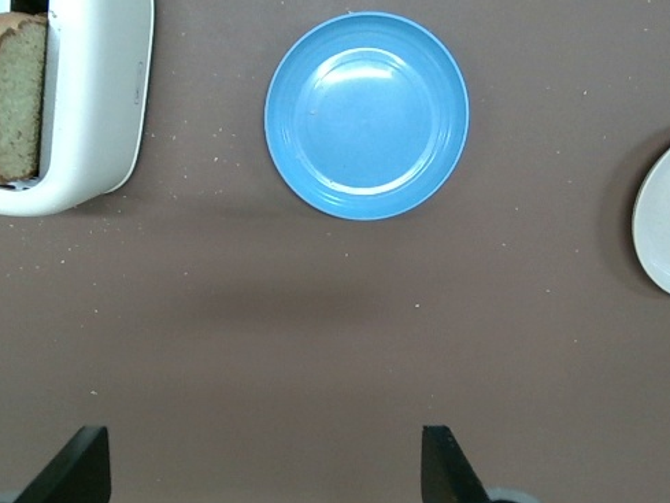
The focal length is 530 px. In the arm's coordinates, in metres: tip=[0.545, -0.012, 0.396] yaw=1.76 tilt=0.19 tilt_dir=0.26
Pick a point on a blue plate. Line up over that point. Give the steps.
Blue plate: pixel (367, 103)
Where the gripper would land: (284, 189)
Gap right in the image ≈ 0.086 m
Gap up in the image ≈ 0.085 m
Image right, in the arm's axes = (cos(yaw), sin(yaw)) = (cos(1.76), sin(1.76)) = (-0.188, 0.982)
Image up, in the arm's axes = (-sin(yaw), cos(yaw)) = (-0.982, -0.188)
Move = gap right · image right + gap up · image up = 0.086 · (-0.188, 0.982) + 0.085 · (-0.982, -0.188) = (-0.100, 0.068) m
Goal = tip + move = (0.545, -0.012) + (-0.100, 0.068) = (0.445, 0.056) m
Distance to move = √((-0.100)² + 0.068²) = 0.121 m
Lined up to begin with (within 0.02 m)? 0.121 ≥ 0.02, so no
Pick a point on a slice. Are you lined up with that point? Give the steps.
Slice: pixel (2, 58)
Where the gripper would land: (284, 189)
Gap right in the image ≈ -0.159 m
Gap up in the image ≈ 0.124 m
Image right, in the arm's axes = (cos(yaw), sin(yaw)) = (cos(1.76), sin(1.76)) = (-0.188, 0.982)
Image up, in the arm's axes = (-sin(yaw), cos(yaw)) = (-0.982, -0.188)
Move = gap right · image right + gap up · image up = -0.159 · (-0.188, 0.982) + 0.124 · (-0.982, -0.188) = (-0.092, -0.179) m
Goal = tip + move = (0.545, -0.012) + (-0.092, -0.179) = (0.453, -0.191) m
Distance to move = √((-0.092)² + (-0.179)²) = 0.201 m
Lined up (within 0.02 m)? 0.201 ≥ 0.02, so no
